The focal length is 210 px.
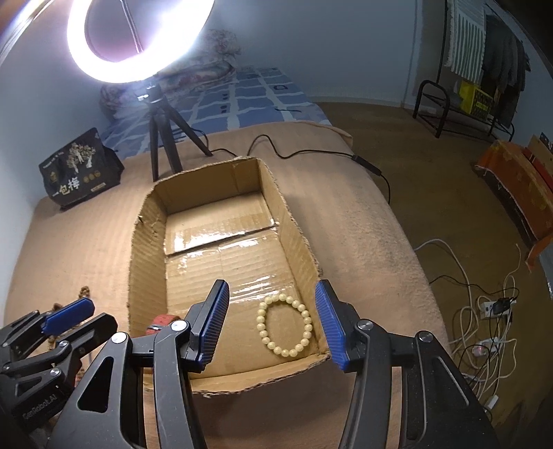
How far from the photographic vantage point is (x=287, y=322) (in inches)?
7.83

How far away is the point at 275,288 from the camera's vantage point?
0.225 m

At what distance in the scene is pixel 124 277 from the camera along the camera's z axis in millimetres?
248

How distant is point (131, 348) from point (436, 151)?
59.97 inches

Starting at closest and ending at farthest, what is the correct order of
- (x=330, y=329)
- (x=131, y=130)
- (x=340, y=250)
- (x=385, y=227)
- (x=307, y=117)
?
(x=330, y=329) < (x=340, y=250) < (x=385, y=227) < (x=307, y=117) < (x=131, y=130)

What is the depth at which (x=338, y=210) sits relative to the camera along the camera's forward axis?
296 millimetres

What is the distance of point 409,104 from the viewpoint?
54.65 inches

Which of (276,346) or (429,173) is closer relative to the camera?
(276,346)

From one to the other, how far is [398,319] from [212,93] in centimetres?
99.6

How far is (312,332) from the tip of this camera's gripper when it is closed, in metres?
0.095

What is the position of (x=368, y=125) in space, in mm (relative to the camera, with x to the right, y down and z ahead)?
(626, -672, 1157)

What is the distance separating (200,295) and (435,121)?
6.739 feet

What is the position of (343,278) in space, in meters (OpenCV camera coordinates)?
(0.081, 0.056, 0.231)

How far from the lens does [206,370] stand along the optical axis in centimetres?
17.2

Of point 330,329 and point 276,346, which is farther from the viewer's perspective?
point 276,346

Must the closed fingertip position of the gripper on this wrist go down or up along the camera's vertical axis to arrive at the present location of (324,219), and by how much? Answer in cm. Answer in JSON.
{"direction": "up", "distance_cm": 5.0}

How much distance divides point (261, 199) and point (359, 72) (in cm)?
164.4

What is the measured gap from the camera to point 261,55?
110.3 centimetres

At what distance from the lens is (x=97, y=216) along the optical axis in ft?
1.098

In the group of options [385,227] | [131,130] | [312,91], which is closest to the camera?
[385,227]

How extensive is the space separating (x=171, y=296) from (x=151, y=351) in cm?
18.1

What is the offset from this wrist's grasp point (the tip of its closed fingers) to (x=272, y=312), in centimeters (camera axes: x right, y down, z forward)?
(-0.1, 4.9, 7.8)

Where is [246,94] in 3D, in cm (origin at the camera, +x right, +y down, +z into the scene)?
(-10.2, -52.9, 71.2)

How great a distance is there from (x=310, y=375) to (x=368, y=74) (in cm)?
187.6

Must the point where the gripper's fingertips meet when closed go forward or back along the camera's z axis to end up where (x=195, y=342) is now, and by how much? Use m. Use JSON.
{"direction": "back", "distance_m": 0.060}

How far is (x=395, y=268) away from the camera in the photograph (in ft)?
0.770

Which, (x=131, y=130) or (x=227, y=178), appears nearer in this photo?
(x=227, y=178)
